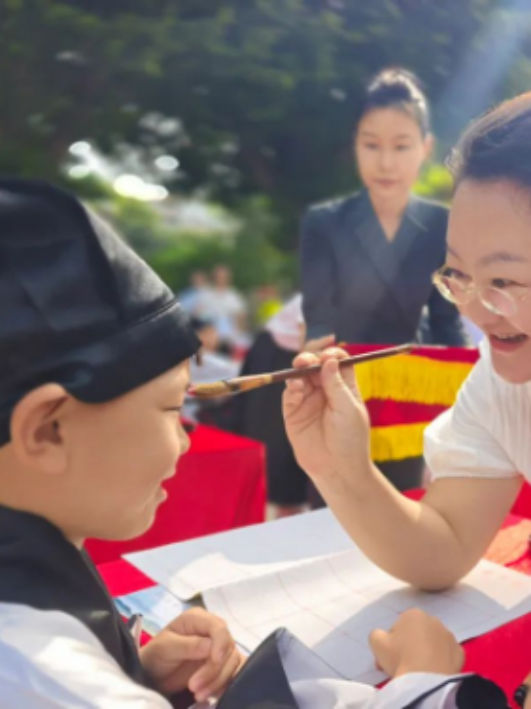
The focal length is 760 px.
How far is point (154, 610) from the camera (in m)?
0.98
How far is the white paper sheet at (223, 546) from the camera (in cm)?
116.1
